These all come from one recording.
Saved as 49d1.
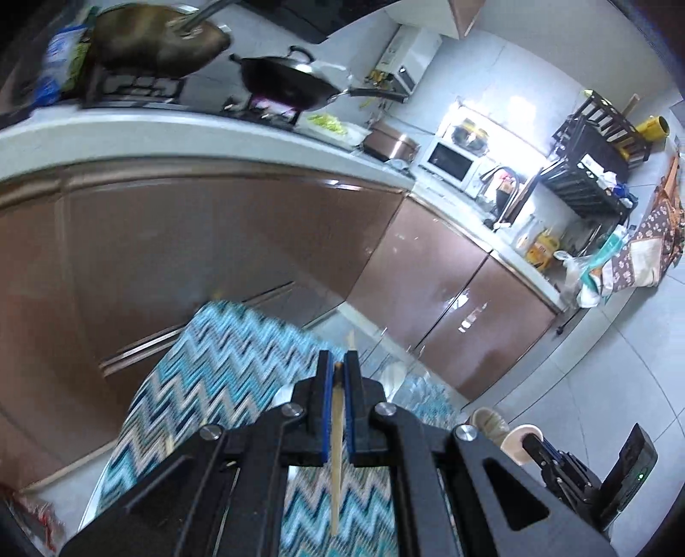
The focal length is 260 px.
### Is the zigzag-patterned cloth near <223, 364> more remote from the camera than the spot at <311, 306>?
no

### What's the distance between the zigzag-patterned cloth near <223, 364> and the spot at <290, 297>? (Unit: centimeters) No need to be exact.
43 cm

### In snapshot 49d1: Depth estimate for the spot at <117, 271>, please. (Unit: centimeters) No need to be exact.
27 cm

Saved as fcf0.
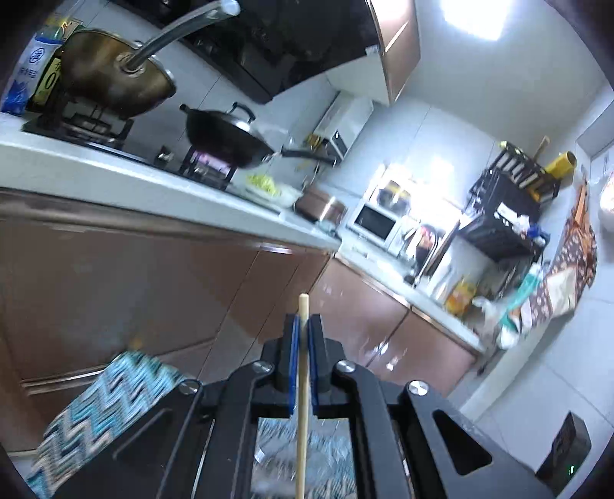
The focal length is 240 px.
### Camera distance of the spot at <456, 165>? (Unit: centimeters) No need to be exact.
136 cm

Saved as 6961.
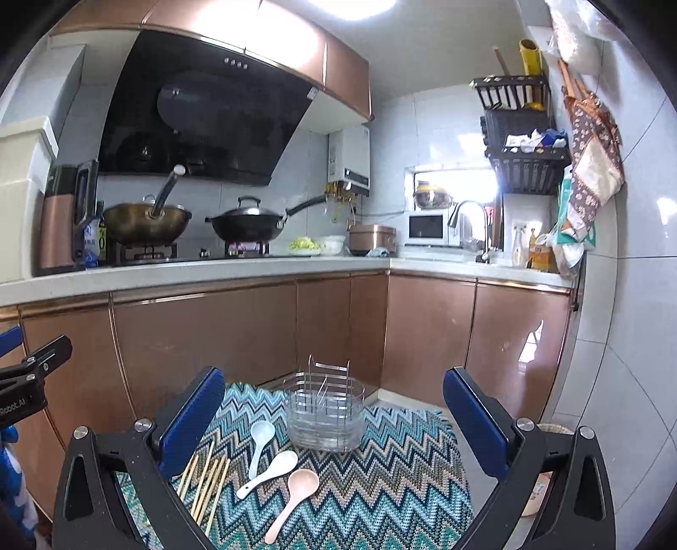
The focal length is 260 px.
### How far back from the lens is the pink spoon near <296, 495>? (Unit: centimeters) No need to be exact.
31 cm

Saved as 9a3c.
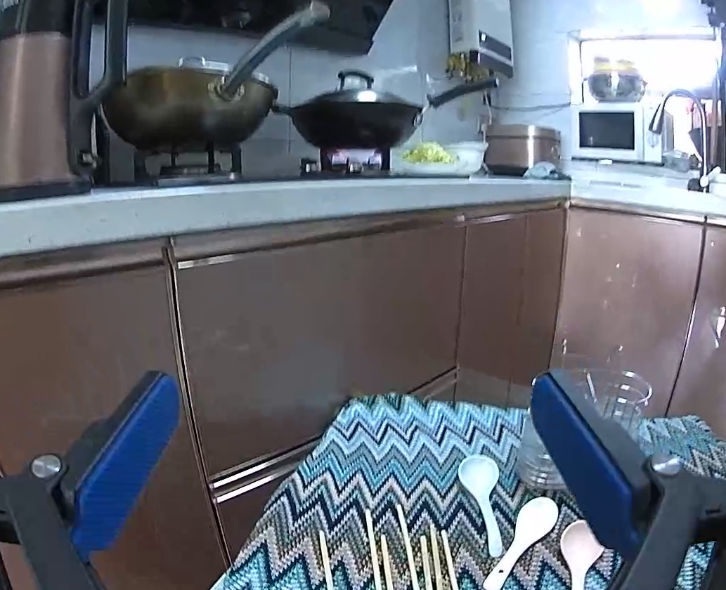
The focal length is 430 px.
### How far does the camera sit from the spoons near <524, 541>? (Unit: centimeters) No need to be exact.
37 cm

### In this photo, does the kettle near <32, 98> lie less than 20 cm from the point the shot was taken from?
no

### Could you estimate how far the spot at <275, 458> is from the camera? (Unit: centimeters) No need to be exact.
60 cm

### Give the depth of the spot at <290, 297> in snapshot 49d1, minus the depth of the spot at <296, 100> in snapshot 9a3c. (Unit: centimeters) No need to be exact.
-31 cm

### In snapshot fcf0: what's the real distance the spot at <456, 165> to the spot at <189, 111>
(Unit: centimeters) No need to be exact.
169 cm

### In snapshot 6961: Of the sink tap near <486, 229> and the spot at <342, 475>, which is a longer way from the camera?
the sink tap near <486, 229>

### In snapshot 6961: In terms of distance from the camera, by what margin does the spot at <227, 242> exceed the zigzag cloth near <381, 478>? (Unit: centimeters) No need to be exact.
60 cm

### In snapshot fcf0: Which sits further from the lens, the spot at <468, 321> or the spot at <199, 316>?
the spot at <468, 321>

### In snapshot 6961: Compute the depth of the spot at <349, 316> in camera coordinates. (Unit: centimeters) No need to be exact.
109 cm

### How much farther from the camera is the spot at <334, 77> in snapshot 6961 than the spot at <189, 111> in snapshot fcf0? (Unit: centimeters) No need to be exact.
49 cm

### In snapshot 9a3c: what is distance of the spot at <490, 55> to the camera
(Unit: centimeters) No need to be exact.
151 cm

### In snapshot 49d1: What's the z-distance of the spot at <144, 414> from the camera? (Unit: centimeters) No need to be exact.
26 cm

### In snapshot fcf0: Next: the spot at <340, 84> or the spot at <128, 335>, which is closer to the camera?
the spot at <128, 335>

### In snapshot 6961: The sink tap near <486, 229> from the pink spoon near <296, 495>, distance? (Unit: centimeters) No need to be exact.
155 cm

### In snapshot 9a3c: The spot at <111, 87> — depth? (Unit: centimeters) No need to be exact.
36 cm

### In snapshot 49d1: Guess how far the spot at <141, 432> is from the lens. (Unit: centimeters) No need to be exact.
24 cm

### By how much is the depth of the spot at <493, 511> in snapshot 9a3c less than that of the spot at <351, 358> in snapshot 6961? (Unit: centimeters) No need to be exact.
71 cm

